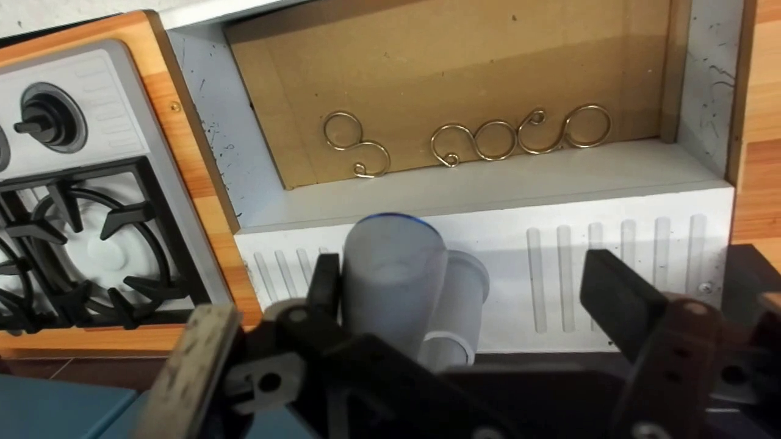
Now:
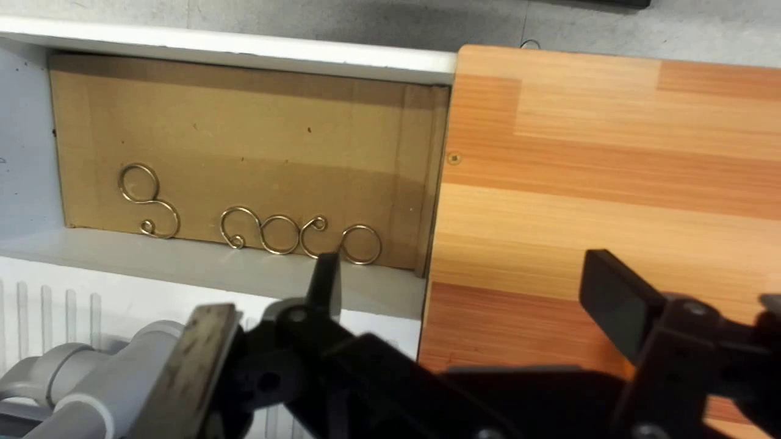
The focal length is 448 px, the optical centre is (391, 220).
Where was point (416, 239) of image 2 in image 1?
[658, 101]
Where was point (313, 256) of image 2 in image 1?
[535, 152]
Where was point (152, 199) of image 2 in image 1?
[358, 141]
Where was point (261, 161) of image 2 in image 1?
[462, 69]
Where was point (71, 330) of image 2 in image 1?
hidden
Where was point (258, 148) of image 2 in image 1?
[456, 56]
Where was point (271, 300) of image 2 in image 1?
[551, 207]
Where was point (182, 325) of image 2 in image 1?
[464, 252]
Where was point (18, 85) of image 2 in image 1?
[217, 69]
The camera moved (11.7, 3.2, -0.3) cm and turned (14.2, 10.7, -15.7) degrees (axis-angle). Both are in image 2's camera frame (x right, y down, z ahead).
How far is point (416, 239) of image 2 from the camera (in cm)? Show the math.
Same point in image 1: (658, 101)
Lens distortion: small
With the camera's turn undone = (658, 101) rotated by (-14.2, -10.7, 15.7) degrees = (558, 276)
Disparity in x = 558 − 416 = 142 px
Pixels from centre = 558 − 391 = 167 px
Depth = (focal length × move right − pixels from centre × move ahead) ÷ disparity = (448 × 11.7 − 167 × (-0.3)) ÷ 142 = (5241.6 − (-50.1)) ÷ 142 = 5291.7 ÷ 142 = 37.3 cm
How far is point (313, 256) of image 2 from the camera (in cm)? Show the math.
Same point in image 1: (535, 152)
Lens distortion: small
With the camera's turn undone = (535, 152) rotated by (-14.2, -10.7, 15.7) degrees = (445, 292)
Disparity in x = 445 − 313 = 132 px
Pixels from centre = 445 − 391 = 54 px
Depth = (focal length × move right − pixels from centre × move ahead) ÷ disparity = (448 × 11.7 − 54 × (-0.3)) ÷ 132 = (5241.6 − (-16.2)) ÷ 132 = 5257.8 ÷ 132 = 39.8 cm
